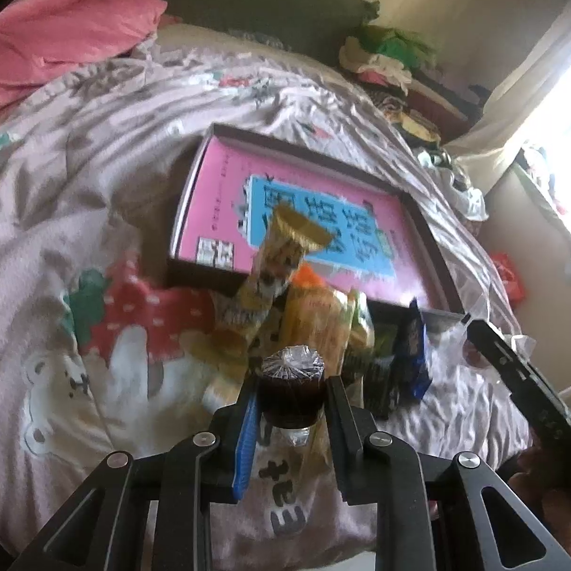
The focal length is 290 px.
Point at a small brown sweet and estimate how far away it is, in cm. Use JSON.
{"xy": [289, 389], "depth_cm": 10.8}
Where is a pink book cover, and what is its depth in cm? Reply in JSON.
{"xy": [373, 255], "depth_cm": 31.5}
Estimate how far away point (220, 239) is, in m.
0.24
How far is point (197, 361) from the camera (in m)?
0.18
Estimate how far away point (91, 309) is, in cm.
15.2
